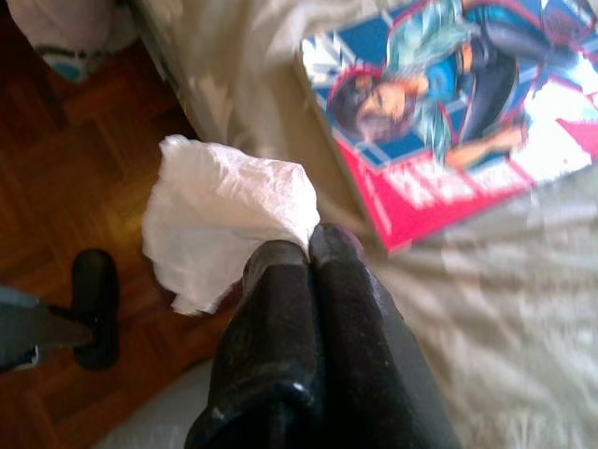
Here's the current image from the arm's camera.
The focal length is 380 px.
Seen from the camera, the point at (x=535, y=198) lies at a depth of 9.7 in.
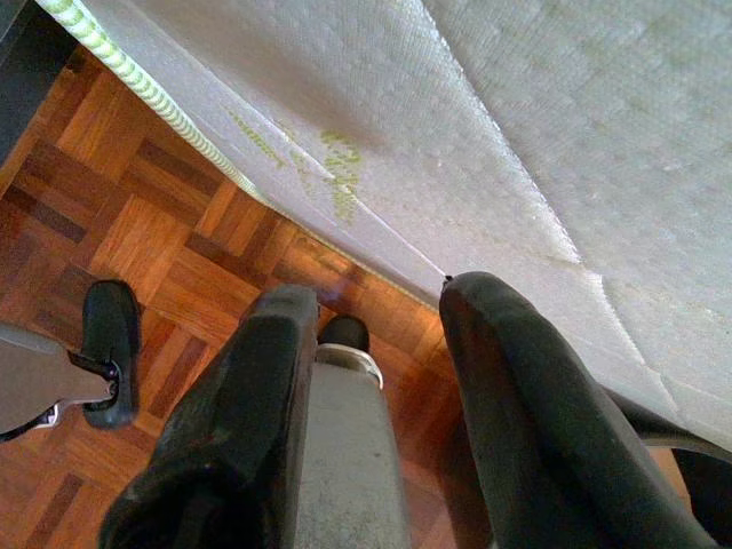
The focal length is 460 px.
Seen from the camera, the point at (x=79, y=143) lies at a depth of 25.4 in.
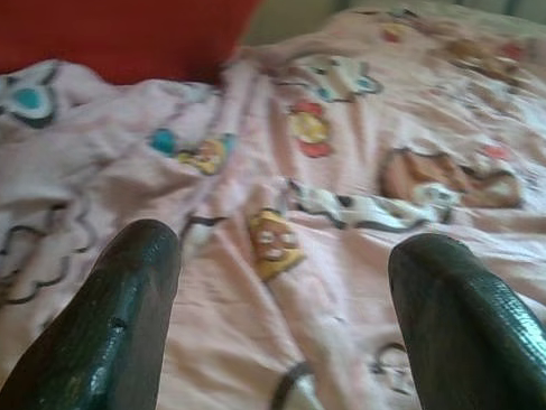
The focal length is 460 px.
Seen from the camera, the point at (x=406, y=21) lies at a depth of 41.8 in.
